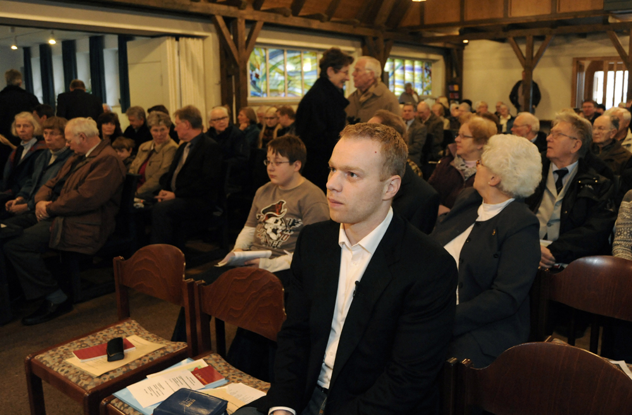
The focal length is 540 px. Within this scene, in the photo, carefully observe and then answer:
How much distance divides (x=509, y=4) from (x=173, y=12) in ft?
26.7

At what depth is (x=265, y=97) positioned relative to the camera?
10312 millimetres

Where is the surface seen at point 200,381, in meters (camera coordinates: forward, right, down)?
(1.89, -0.41, 0.61)

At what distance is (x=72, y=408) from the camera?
102 inches

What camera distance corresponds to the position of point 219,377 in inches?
76.2

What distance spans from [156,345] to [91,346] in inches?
10.5

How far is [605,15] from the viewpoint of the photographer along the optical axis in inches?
454

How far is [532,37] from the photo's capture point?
12.8 m

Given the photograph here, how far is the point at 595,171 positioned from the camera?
9.85 ft

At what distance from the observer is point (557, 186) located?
3141 millimetres

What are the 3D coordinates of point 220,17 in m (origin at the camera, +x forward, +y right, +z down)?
(8.37, -1.48, -2.96)

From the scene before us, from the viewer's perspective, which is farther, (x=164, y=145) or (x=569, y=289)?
(x=164, y=145)

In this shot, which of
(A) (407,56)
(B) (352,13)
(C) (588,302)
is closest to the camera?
(C) (588,302)

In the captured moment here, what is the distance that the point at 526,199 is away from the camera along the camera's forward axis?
3320 mm

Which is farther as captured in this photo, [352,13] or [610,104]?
[610,104]

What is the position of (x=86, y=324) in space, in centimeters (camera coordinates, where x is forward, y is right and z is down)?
(360, -154, 78)

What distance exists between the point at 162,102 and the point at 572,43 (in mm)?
11117

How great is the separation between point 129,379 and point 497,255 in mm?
1457

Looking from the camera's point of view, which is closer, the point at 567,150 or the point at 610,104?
the point at 567,150

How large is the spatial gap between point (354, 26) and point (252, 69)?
2496mm

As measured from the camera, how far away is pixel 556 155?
10.1ft

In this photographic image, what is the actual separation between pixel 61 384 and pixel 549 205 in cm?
268

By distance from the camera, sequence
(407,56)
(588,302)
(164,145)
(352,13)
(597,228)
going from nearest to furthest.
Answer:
(588,302), (597,228), (164,145), (352,13), (407,56)
